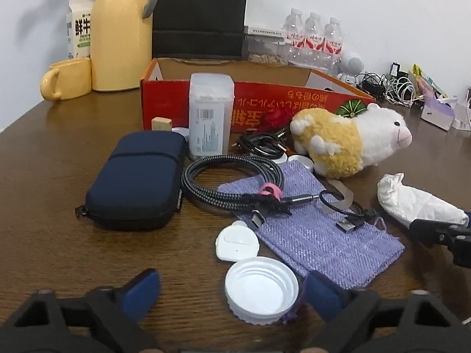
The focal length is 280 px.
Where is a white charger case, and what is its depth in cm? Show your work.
Location: (237, 243)
Edge pixels: (215, 247), (256, 236)
Size in pixels = sqrt((256 - 215)^2 + (247 - 236)^2) = 42 px
Physical size ≈ 2.9 cm
Distance from the camera = focal length * physical size / size in pixels = 280 * 2.9 / 42 = 19.3 cm
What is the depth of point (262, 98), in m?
0.329
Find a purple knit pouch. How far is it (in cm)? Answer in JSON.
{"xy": [329, 240], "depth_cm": 20.1}
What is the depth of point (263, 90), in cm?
32.2
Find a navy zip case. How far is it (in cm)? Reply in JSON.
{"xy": [138, 180], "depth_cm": 20.6}
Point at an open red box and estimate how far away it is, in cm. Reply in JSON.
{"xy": [273, 104], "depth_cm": 33.6}
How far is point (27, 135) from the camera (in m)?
0.334
